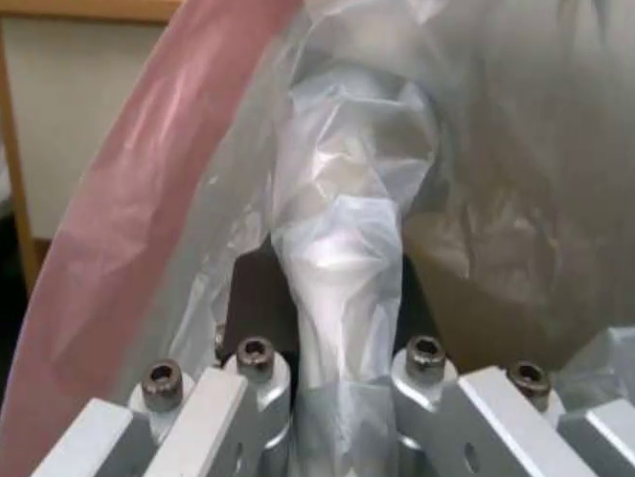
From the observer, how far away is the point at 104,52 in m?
0.349

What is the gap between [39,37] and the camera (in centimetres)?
34.6

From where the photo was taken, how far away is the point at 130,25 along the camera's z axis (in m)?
0.343

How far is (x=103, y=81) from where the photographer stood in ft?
1.174

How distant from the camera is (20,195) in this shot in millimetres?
395

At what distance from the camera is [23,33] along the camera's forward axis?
0.344 m
